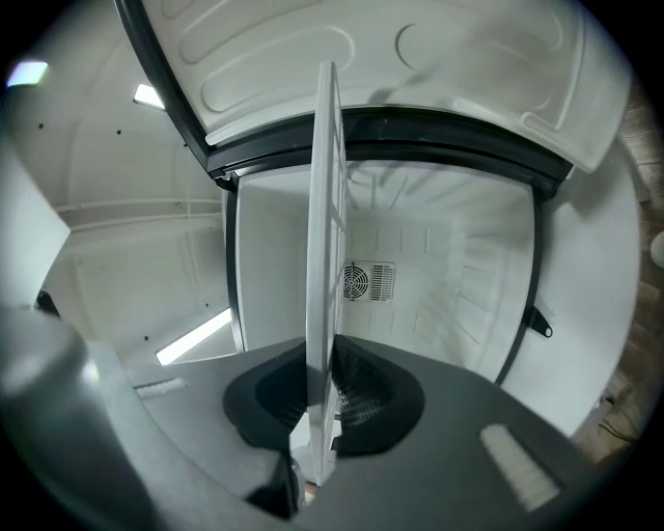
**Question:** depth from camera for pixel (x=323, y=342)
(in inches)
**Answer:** Somewhere near 3.2 inches.

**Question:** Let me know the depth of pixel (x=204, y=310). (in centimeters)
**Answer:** Pixel (x=204, y=310) sits about 201.8 centimeters away.

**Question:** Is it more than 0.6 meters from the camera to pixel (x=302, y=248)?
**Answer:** no

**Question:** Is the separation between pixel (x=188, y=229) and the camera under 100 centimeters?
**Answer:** no

